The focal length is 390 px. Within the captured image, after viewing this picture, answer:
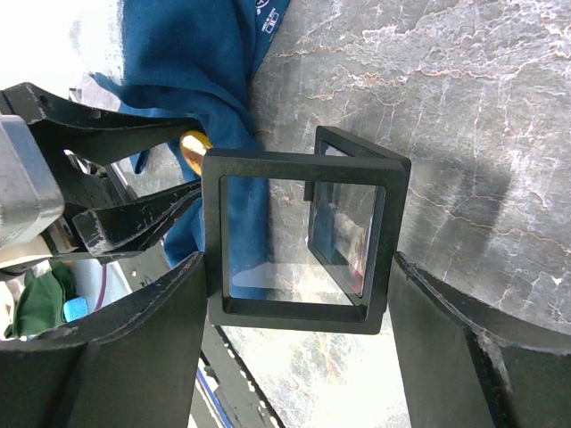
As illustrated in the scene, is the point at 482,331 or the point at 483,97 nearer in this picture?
the point at 482,331

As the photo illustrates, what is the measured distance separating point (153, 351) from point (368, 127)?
0.480ft

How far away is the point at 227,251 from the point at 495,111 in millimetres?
115

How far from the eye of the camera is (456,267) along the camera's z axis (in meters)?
0.160

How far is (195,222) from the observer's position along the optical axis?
1.091ft

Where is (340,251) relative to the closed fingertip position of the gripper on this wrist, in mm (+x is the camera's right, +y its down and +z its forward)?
(18, -1, 11)

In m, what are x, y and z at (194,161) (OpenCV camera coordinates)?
(-0.067, -0.039, 0.293)

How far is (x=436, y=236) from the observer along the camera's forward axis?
6.55 inches

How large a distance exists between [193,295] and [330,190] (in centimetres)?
6.4

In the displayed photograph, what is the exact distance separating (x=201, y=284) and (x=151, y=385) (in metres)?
0.044

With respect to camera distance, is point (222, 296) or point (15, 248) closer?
point (222, 296)

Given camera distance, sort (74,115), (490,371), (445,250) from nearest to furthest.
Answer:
(490,371)
(445,250)
(74,115)

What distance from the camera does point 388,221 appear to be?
134 mm

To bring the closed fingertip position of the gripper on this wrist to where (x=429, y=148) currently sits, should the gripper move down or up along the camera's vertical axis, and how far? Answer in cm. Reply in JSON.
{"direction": "up", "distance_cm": 4.6}

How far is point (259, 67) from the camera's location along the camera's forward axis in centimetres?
26.0

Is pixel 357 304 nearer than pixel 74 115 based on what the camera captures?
Yes

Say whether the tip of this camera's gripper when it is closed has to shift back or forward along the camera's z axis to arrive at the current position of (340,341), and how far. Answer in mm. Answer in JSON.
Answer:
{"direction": "forward", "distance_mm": 68}

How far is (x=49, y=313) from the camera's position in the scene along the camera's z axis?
0.754 m

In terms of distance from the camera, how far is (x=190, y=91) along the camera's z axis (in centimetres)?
22.9

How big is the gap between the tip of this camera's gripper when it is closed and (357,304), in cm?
3.3

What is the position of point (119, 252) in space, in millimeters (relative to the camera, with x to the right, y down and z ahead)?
(-94, 22, 224)

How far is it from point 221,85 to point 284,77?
4.1 cm

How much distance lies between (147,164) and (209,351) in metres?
0.218

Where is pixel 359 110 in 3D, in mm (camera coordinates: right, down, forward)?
(38, -53, 196)

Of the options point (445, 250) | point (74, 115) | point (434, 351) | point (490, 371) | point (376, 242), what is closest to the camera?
point (490, 371)

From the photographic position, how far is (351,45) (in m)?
0.196

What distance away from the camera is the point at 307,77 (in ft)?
0.733
